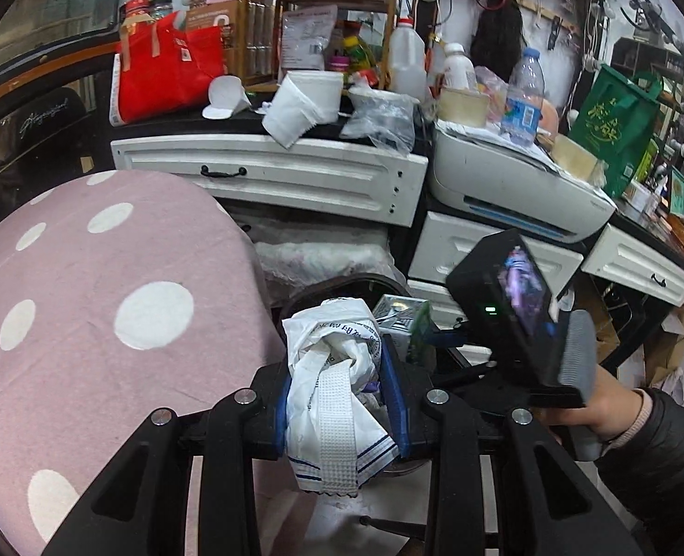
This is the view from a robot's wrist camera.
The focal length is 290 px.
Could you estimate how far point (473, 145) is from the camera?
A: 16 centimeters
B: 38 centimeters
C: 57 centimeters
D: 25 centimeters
B
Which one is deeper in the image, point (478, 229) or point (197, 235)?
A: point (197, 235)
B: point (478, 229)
B
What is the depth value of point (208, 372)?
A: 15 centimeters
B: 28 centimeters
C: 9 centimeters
A
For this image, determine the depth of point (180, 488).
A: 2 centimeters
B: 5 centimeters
B
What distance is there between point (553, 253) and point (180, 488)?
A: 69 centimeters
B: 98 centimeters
A
